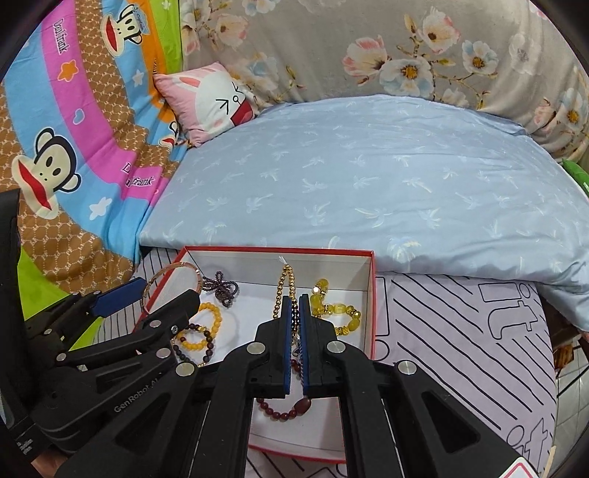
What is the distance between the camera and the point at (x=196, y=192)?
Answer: 16.9 in.
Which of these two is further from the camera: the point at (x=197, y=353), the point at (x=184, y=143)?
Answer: The point at (x=184, y=143).
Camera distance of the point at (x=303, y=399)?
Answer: 6.8 in.
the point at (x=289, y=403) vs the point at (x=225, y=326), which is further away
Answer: The point at (x=225, y=326).
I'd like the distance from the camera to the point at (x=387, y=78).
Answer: 25.9 in.
